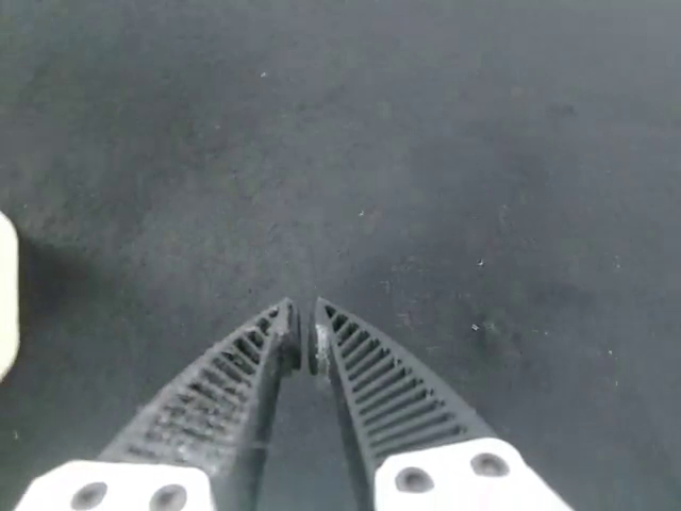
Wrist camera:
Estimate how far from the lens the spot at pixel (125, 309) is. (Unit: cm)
18.1

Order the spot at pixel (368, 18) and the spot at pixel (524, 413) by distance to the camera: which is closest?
spot at pixel (524, 413)

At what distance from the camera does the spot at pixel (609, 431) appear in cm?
19.0

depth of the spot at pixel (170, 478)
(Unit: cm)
7.5

